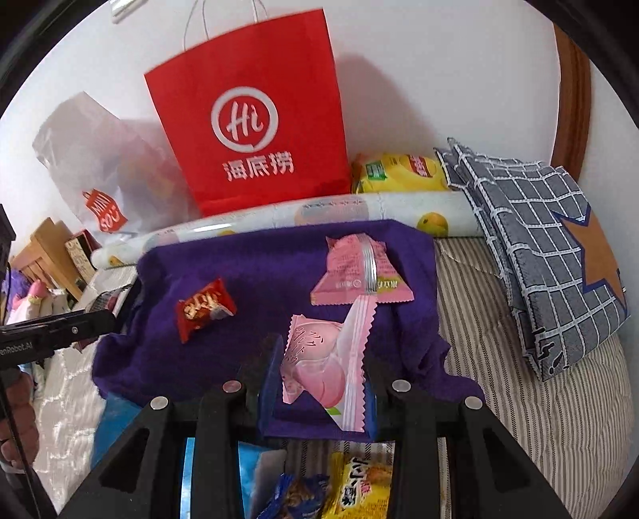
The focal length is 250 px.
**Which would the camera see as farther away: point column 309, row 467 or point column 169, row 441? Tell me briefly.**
Probably point column 309, row 467.

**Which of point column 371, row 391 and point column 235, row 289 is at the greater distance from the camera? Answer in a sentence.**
Point column 235, row 289 sits farther back.

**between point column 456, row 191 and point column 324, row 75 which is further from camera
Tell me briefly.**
Point column 456, row 191, I'd say.

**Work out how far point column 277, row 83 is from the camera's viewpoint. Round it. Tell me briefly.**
Around 20 centimetres.

